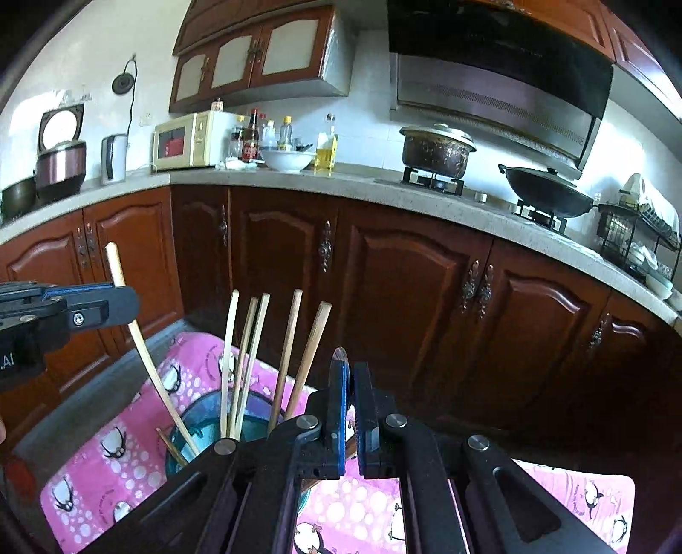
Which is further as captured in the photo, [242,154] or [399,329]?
[242,154]

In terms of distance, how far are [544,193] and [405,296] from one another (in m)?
0.558

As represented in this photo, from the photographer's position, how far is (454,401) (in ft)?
2.521

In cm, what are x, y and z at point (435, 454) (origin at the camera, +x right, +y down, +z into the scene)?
(2.6, 4.3, 6.2)

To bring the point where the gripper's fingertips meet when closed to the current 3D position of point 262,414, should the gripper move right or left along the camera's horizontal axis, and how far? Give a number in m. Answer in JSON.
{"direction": "left", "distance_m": 0.071}

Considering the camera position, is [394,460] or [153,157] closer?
[394,460]

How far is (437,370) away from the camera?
0.748 meters

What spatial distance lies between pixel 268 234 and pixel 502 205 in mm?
937

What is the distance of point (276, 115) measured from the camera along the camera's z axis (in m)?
1.120

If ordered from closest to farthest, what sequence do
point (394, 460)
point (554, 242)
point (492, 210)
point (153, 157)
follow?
point (394, 460), point (554, 242), point (492, 210), point (153, 157)

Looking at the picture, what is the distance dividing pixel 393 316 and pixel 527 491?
697 millimetres

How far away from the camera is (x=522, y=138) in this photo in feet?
2.386

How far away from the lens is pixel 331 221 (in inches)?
26.93

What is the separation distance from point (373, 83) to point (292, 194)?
0.784 meters

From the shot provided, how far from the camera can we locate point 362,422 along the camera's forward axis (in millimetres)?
82

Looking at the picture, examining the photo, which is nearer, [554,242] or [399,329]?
[554,242]

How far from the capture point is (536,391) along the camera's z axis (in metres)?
0.631

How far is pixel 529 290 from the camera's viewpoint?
0.545m

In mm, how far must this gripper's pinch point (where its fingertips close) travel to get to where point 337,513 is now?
222

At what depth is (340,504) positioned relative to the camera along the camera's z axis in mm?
236

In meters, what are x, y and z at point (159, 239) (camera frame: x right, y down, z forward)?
(-0.794, -0.275, 0.911)

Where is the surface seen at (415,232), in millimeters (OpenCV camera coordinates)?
(175, -173, 611)

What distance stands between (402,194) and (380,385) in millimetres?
613

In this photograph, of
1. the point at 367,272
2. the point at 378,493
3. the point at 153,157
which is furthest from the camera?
the point at 153,157

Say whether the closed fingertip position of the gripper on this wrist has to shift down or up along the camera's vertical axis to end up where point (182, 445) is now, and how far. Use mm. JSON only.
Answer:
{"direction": "down", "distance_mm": 84}

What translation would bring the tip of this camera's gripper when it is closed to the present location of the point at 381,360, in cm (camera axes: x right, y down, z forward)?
(12.0, 14.5, 68.6)

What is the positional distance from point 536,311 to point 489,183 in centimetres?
64.5
